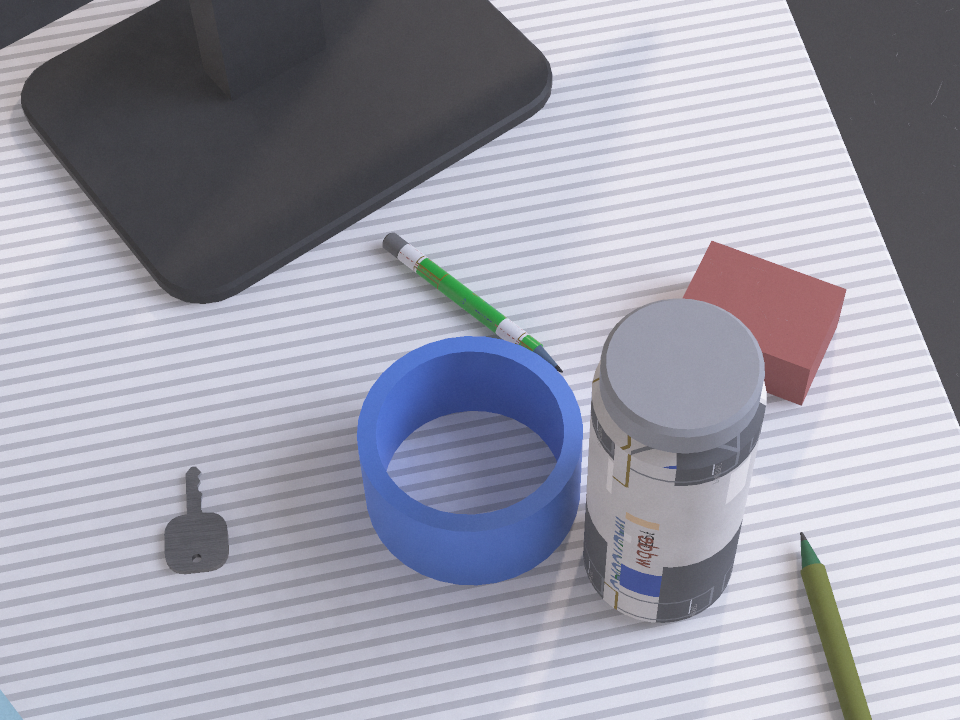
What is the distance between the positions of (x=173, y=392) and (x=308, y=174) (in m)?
0.125

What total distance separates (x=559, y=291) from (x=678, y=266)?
0.056 meters

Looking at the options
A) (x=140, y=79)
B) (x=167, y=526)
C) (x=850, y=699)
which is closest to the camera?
(x=850, y=699)

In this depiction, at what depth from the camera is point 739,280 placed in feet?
2.686

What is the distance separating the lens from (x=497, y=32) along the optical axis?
0.924 meters

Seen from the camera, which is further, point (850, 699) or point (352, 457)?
point (352, 457)

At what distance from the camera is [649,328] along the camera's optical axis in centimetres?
65.9

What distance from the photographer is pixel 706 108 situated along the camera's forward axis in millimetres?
909

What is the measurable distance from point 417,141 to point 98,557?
0.248m

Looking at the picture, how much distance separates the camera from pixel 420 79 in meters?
0.909

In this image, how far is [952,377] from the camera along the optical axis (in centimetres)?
173.3

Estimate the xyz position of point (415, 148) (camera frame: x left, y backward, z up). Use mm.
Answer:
(30, -887, 99)

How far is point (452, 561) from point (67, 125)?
30.2 cm

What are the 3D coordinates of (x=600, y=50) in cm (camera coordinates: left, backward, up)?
(-5.9, -93.0, 15.3)

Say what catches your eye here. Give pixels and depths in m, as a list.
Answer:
- block (773, 313): 0.809 m

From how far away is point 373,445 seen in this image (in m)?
0.757

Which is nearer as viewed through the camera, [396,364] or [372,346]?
[396,364]

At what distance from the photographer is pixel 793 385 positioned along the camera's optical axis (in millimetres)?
808
